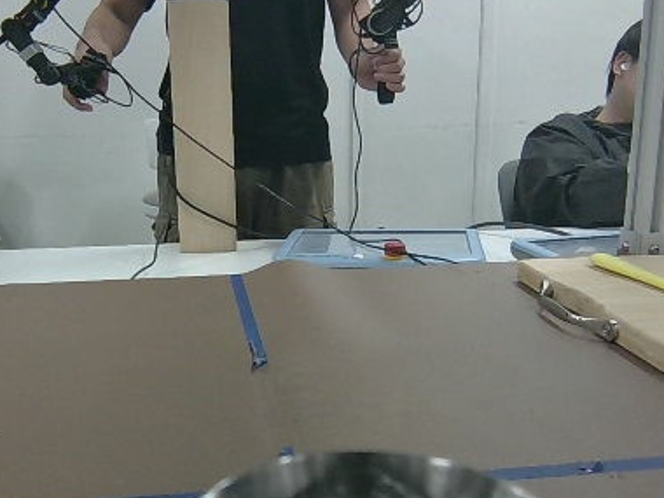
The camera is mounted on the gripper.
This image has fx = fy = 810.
Query: Judging from the image, how far is the spot at pixel (x=476, y=247) from the spot at pixel (x=182, y=46), in m? Reply in plain English.
Result: Roughly 0.54 m.
Query: Judging from the image, how far is the spot at pixel (x=56, y=441) from the spot at pixel (x=540, y=397), in m? Reply in plain English.
Result: Roughly 0.26 m.
Query: Judging from the image, how far is the spot at pixel (x=229, y=208) from the spot at pixel (x=21, y=287), in m? Reply in plain English.
Result: Roughly 0.65 m.
Query: Now determine: the spot at pixel (x=283, y=126) or the spot at pixel (x=229, y=208), which is farther from the camera? Reply in plain English.
Result: My answer is the spot at pixel (x=283, y=126).
Query: Checking: how far is the spot at pixel (x=476, y=247) from my camera right now, in m? Reply in plain English.
Result: Around 1.20 m.
Query: please estimate depth for the spot at pixel (x=182, y=46)
[m] Reply in plain English.
Result: 1.26 m, roughly.
Query: Say which is nearer to the lens: the spot at pixel (x=21, y=287) or the spot at pixel (x=540, y=397). Reply in plain English.
Result: Should be the spot at pixel (x=540, y=397).
